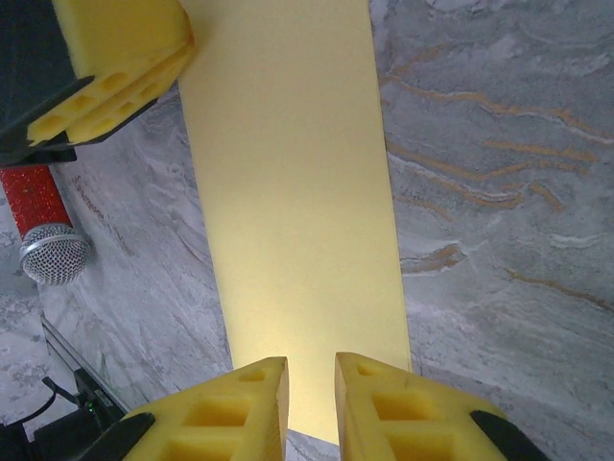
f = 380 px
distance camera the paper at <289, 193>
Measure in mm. 140 mm.
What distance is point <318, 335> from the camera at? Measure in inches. 5.8 in.
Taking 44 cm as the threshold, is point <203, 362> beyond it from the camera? No.
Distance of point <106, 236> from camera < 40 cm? Yes.
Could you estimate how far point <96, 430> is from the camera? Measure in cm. 39.0 cm.
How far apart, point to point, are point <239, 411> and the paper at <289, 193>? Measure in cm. 8.4 cm.
